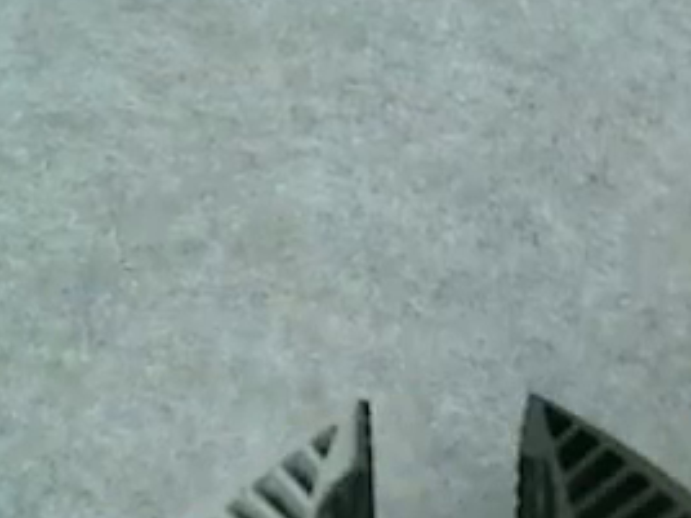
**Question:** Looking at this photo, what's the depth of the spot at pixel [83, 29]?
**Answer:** 9 in from the camera.

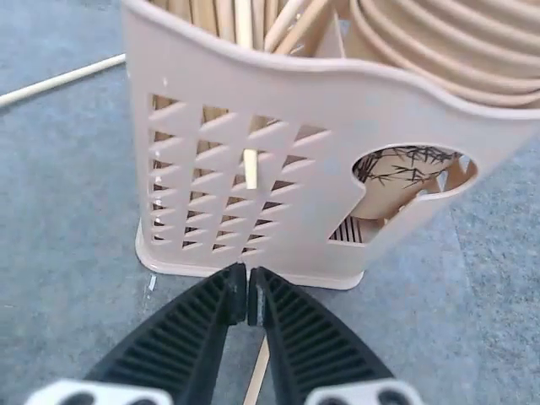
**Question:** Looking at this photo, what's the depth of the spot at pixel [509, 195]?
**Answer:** 12 in from the camera.

